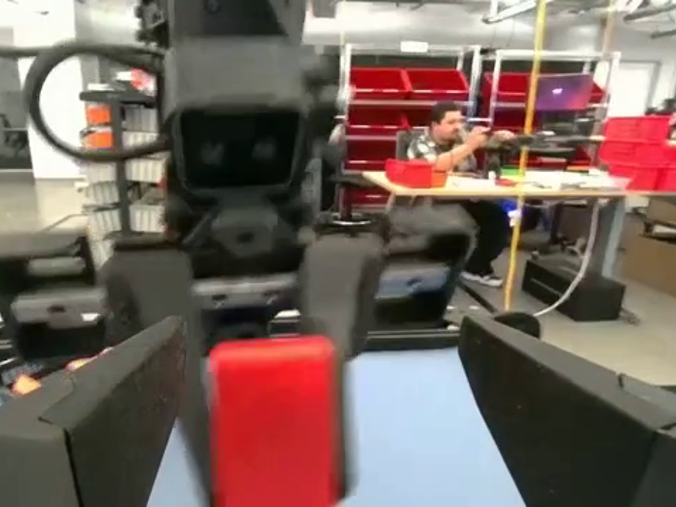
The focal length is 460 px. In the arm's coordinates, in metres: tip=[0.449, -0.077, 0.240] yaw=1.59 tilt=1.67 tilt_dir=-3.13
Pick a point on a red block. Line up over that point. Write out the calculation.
Red block: pixel (275, 392)
Going straight down, the gripper lands at: (323, 352)
Offset right in the picture: about -0.011 m
Offset up in the picture: about -0.006 m
Picture right, in the arm's axes = (cos(yaw), sin(yaw)) = (cos(1.59), sin(1.59)) = (-0.019, 1.000)
Picture up, in the arm's axes = (-sin(yaw), cos(yaw)) = (-1.000, -0.019)
Move = offset right * picture right + offset up * picture up = -0.011 * (-0.019, 1.000) + (-0.006) * (-1.000, -0.019) = (0.006, -0.011) m
Goal = tip + move = (0.449, -0.077) + (0.006, -0.011) = (0.455, -0.088) m
Distance to move = sqrt(0.006^2 + (-0.011)^2) = 0.013 m
Lined up before moving (within 0.02 m)? 0.013 < 0.02, so yes
